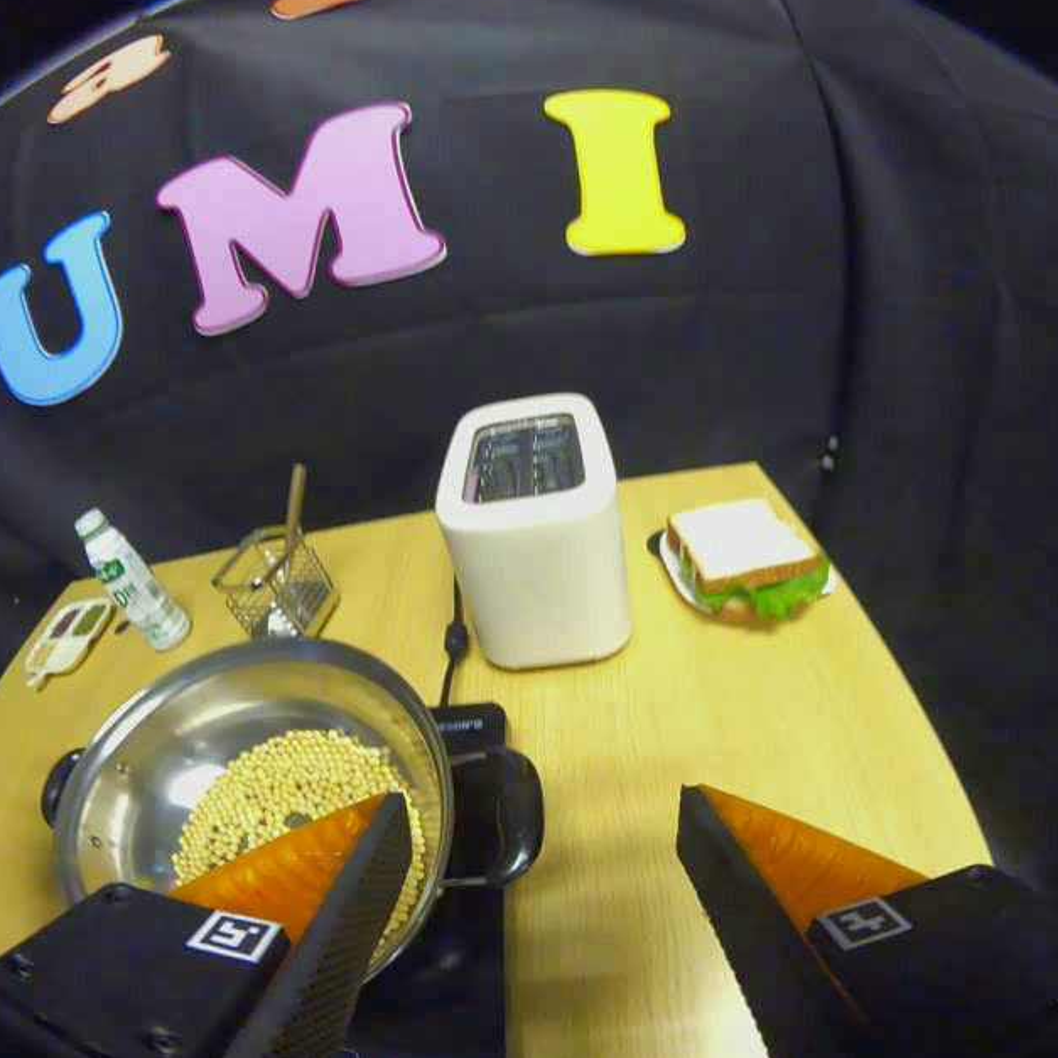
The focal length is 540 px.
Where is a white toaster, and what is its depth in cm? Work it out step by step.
Position in the image: (534, 529)
Opposite edges: (446, 542), (622, 521)
Span in the image = sqrt((622 - 446)^2 + (542 - 521)^2) = 177 px
True span ≈ 11.6 cm
Depth = focal length * true span / span in the image = 540 * 11.6 / 177 = 35.4 cm
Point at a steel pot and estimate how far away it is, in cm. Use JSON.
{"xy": [196, 756], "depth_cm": 30.5}
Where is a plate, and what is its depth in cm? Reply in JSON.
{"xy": [675, 572], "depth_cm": 47.3}
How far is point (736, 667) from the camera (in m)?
0.392
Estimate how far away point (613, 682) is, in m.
0.409
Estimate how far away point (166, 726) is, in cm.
30.3
